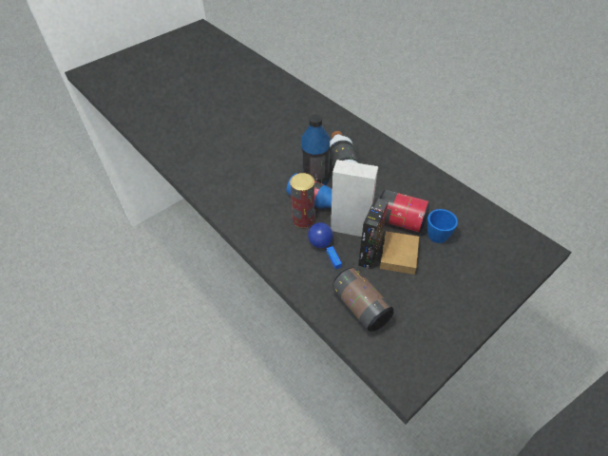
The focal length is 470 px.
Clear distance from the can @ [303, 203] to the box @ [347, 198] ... 4.4 centimeters
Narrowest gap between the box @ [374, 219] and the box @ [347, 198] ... 0.9 centimeters
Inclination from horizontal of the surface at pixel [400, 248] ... 0 deg
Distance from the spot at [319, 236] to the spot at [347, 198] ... 10.3 centimeters
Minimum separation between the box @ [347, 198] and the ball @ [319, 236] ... 1.5 centimeters
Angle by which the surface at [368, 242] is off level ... 90 deg
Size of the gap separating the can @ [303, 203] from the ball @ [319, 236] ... 2.5 centimeters
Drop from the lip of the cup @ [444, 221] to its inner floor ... 5.5 centimeters
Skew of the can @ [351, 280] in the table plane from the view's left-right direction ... 56 deg
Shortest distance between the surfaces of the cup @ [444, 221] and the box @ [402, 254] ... 2.6 centimeters
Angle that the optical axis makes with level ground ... 50 deg
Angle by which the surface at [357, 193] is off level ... 90 deg
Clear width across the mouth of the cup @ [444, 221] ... 5.7 centimeters
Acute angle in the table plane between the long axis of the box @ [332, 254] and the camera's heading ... 19 deg
